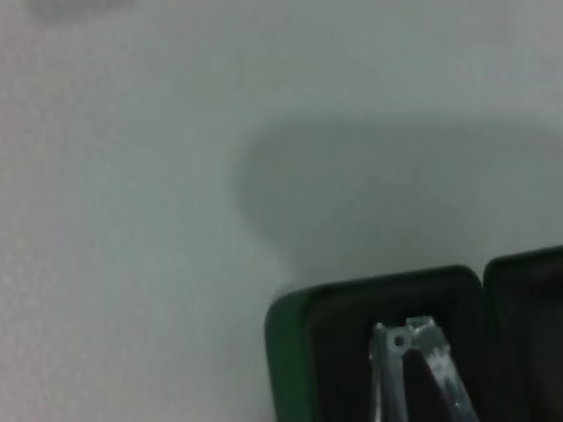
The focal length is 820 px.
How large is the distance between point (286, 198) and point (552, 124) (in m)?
0.090

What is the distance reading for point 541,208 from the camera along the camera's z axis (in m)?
0.245

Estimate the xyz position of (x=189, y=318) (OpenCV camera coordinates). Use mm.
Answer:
(-24, 27, 211)

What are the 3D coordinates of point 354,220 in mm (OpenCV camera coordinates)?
(20, 3, 228)

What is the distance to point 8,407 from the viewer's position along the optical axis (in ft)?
0.644

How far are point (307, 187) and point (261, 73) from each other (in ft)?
0.111

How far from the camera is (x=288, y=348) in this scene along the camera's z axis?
0.652 ft

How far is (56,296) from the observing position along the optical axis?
203mm

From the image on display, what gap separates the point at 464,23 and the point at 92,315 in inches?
5.43

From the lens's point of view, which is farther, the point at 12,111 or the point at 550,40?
the point at 550,40

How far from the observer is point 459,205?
0.238 meters

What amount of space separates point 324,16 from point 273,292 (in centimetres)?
8.0

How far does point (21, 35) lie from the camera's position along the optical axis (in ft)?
0.693

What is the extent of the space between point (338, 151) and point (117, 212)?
0.206 ft

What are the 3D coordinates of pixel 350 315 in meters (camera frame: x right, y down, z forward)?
(0.017, 0.026, 0.200)

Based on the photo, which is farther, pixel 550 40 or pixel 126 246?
pixel 550 40

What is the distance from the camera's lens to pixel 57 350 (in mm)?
201

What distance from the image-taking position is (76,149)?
21.0 centimetres

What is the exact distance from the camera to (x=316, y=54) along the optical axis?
0.764 feet

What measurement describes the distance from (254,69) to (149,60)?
28 millimetres
